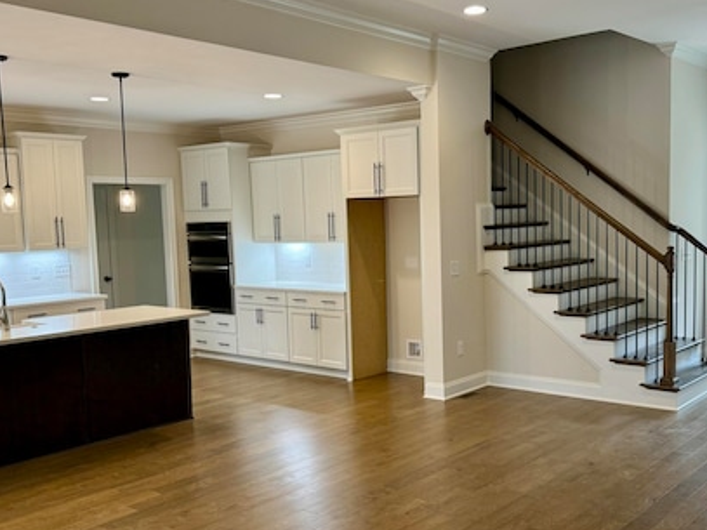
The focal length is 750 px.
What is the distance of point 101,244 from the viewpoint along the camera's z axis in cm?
905

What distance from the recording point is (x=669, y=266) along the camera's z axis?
18.6 ft

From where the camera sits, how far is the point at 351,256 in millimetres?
7283

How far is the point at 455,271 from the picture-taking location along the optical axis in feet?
21.0

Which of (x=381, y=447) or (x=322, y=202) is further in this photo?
(x=322, y=202)

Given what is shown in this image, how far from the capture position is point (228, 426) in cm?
579

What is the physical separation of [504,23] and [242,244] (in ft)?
12.8

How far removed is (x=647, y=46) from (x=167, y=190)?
534 centimetres

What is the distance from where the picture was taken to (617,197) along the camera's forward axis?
22.7ft

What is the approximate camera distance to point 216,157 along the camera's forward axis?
27.5 feet

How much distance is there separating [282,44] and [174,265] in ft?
14.3

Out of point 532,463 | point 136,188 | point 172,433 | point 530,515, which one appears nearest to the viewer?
point 530,515

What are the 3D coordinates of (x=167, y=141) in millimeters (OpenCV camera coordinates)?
(-2138, -1418, 8837)

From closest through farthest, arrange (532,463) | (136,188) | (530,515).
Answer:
(530,515), (532,463), (136,188)

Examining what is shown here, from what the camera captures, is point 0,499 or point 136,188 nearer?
point 0,499

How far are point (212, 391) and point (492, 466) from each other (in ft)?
10.8

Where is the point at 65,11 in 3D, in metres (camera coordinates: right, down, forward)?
(-1.44, -1.27, 3.89)

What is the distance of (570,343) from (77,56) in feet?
14.0

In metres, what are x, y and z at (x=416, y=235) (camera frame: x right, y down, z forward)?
(0.62, -0.29, 7.43)

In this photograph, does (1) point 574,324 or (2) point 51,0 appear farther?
(1) point 574,324

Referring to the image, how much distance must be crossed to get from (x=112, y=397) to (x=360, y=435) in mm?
1860

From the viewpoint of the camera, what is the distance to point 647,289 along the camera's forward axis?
6816mm

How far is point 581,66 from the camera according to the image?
7121 mm
